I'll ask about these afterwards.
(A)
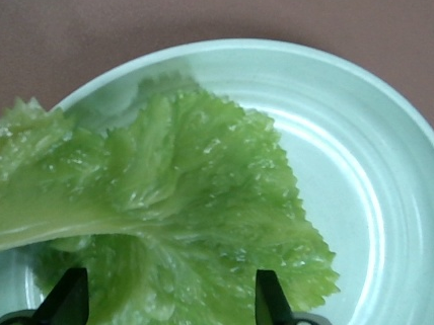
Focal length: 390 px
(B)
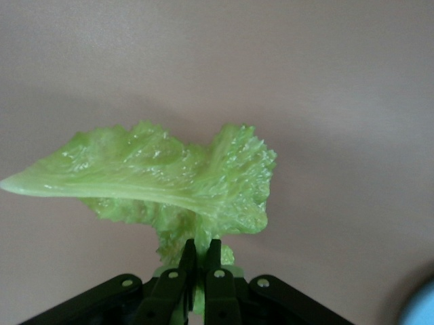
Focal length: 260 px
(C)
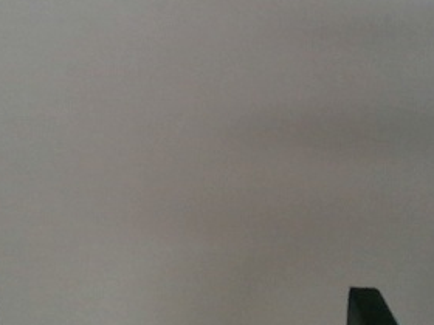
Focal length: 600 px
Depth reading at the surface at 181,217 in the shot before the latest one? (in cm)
14.7
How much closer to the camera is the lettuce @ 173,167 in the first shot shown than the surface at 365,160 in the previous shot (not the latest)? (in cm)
15.3
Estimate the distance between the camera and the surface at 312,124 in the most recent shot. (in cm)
61.7
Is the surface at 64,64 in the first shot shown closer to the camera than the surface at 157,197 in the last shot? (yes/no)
yes
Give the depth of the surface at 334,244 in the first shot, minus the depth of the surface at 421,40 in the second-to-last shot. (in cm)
-7.7
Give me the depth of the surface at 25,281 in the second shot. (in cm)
30.2
